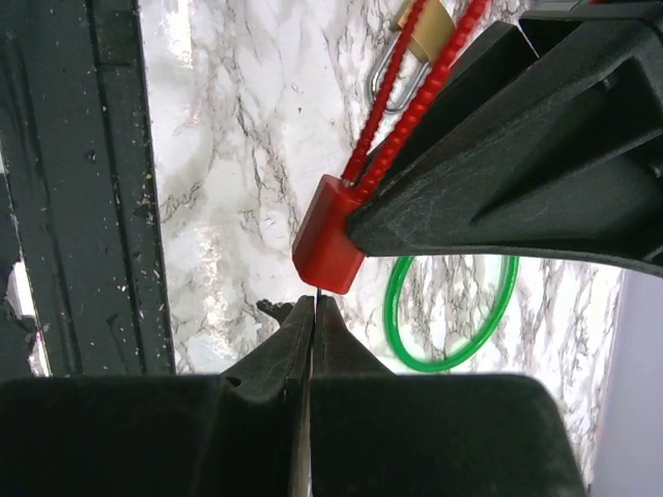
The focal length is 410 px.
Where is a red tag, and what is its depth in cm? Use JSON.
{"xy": [327, 261], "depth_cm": 12.6}
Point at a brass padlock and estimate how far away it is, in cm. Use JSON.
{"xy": [433, 28], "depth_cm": 37.1}
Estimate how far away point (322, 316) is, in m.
0.118
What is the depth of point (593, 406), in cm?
71.9
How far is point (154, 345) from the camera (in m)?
0.327
